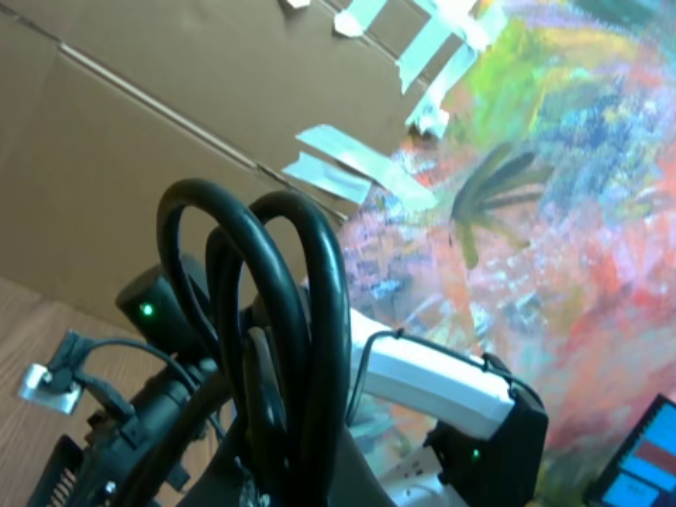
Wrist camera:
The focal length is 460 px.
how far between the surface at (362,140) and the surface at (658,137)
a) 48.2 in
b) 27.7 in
b)
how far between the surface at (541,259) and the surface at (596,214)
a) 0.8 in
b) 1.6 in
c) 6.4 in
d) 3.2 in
c)
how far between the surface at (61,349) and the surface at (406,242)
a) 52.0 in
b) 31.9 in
b)
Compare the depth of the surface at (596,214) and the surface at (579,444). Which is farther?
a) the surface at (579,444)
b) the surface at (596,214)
a)
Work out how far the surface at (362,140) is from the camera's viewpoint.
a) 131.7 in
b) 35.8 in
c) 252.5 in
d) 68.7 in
b)
